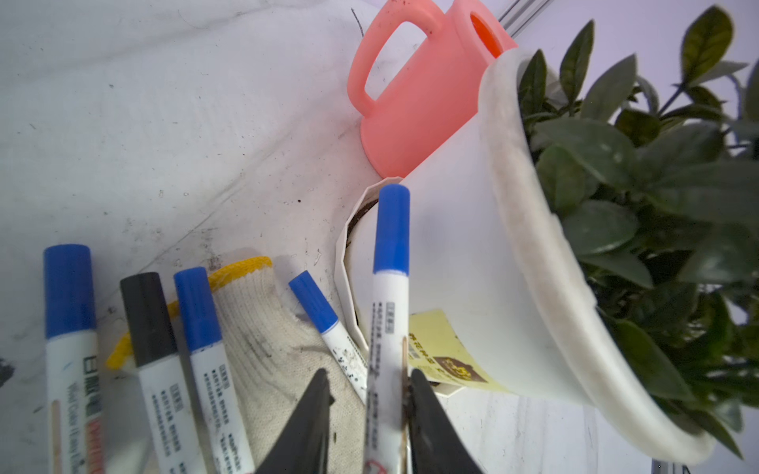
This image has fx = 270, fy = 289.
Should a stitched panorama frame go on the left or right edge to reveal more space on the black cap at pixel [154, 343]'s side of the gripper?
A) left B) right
A
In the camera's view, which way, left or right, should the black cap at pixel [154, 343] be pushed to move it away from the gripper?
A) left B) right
A
